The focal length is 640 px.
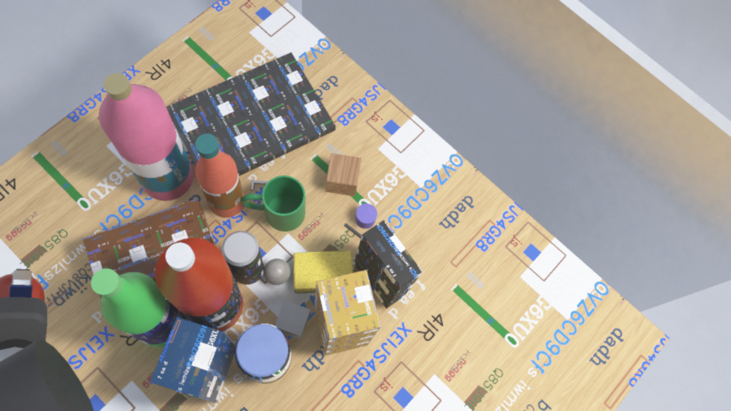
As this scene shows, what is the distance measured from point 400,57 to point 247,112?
0.39 m

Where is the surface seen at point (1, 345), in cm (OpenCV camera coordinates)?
(-36.4, 14.0, 64.5)

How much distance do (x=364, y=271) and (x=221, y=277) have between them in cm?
18.8

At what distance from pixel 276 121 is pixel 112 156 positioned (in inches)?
11.10

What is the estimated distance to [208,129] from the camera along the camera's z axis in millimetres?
1107

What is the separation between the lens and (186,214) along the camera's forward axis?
3.290 feet

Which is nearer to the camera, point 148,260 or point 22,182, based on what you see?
point 148,260

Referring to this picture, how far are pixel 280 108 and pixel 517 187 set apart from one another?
21.75 inches

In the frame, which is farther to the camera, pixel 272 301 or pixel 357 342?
pixel 272 301

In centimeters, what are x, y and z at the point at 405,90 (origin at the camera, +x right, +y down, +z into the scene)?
(8.8, -25.7, 143.6)

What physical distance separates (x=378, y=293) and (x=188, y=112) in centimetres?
45.0

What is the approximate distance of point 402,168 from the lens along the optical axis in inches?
44.66

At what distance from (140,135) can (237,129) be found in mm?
270

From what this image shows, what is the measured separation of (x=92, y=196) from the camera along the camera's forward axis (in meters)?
1.07

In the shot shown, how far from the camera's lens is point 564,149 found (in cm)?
116.2

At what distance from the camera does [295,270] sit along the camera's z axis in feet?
3.38

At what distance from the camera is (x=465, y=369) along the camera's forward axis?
102.9 centimetres

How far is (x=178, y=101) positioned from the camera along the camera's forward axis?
44.07 inches

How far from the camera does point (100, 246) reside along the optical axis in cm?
97.5

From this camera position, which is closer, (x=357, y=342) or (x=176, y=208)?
(x=357, y=342)

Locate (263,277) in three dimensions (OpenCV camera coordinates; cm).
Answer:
(-16.7, 11.7, 105.0)
